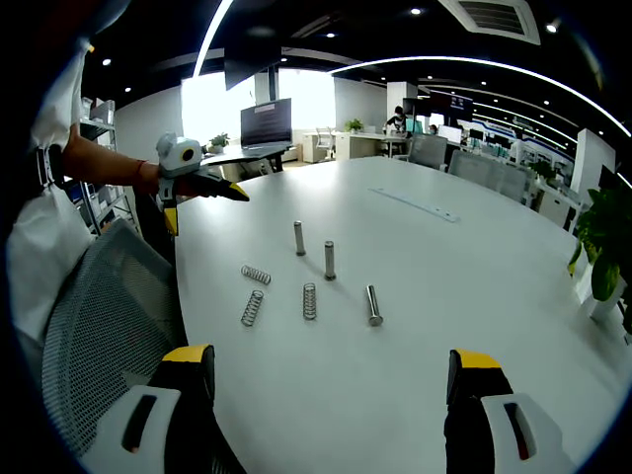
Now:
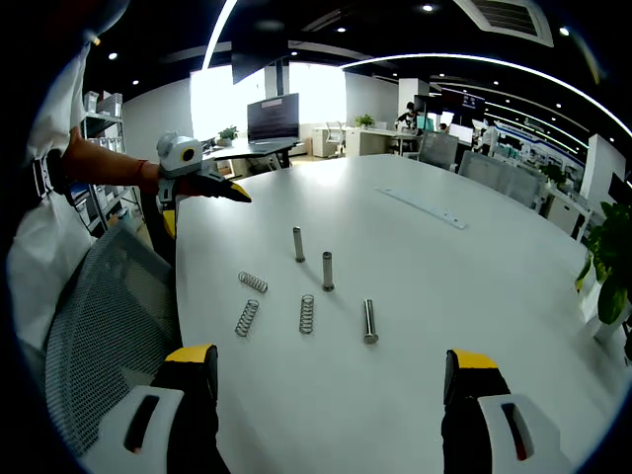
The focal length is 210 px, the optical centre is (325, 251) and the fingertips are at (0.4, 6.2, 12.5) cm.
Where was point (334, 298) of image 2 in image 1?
[336, 287]
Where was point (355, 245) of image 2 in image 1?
[353, 240]
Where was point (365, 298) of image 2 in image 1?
[367, 284]
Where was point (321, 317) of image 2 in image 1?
[324, 304]
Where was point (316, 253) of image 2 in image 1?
[316, 247]
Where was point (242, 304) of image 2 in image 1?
[247, 295]
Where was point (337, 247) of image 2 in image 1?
[335, 241]
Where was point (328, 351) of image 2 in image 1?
[332, 336]
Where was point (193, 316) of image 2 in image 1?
[196, 310]
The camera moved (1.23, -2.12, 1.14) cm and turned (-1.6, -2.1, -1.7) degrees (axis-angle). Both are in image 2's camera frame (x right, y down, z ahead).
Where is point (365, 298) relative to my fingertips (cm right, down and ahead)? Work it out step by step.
In image 1: (367, 284)
Lens distortion: small
Without the rotation = (367, 284) rotated by (1.6, 2.1, 1.7) degrees = (374, 280)
Disparity in y = 280 - 298 = -18 px
Pixels from centre = 280 - 251 = 29 px
Depth = (focal length · move down - pixels from centre · move ahead) / disparity = (210 · (-2.12) - 29 · 1.14) / (-18) = (-445.2 - 33.06) / (-18) = -478.26 / (-18) = 26.6 cm
Right of the camera = (x - centre x) · depth / focal length = (365 - 325) · 26.6 / 210 = 5.1 cm
Down from the camera = (y - centre y) · depth / focal length = (298 - 251) · 26.6 / 210 = 6.0 cm
Offset = (right, down, depth) - fingertips = (5.1, 6.0, 26.6) - (0.4, 6.2, 12.5) = (4.7, -0.2, 14.1) cm
Would closing now pinch that exact spot? no
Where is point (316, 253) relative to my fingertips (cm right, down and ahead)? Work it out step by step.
In image 1: (316, 247)
Lens distortion: small
Without the rotation = (316, 247) rotated by (1.6, 2.1, 1.7) degrees = (324, 241)
Disparity in y = 241 - 253 = -12 px
Pixels from centre = 241 - 251 = -10 px
Depth = (focal length · move down - pixels from centre · move ahead) / disparity = (210 · (-2.12) - (-10) · 1.14) / (-12) = (-445.2 - (-11.4)) / (-12) = -433.8 / (-12) = 36.1 cm
Right of the camera = (x - centre x) · depth / focal length = (316 - 325) · 36.1 / 210 = -1.5 cm
Down from the camera = (y - centre y) · depth / focal length = (253 - 251) · 36.1 / 210 = 0.3 cm
Offset = (right, down, depth) - fingertips = (-1.5, 0.3, 36.1) - (0.4, 6.2, 12.5) = (-1.9, -5.9, 23.6) cm
Would closing now pinch that exact spot? no
